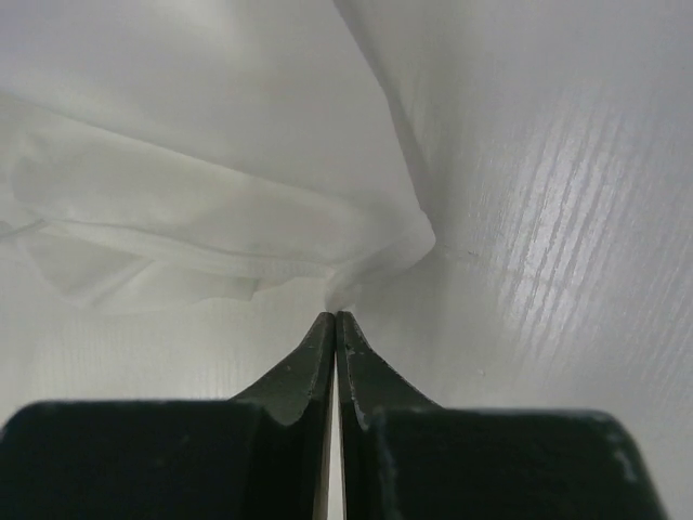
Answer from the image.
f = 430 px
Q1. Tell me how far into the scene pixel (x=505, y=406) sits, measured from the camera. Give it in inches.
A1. approx. 6.3 in

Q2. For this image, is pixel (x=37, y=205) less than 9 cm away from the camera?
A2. no

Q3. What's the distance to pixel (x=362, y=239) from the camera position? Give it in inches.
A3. approx. 6.0 in

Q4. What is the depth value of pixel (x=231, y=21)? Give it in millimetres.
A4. approx. 135 mm

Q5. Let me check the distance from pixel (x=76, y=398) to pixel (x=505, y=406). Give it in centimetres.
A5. approx. 21.2 cm

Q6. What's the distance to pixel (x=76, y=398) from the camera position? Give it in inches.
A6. approx. 8.7 in

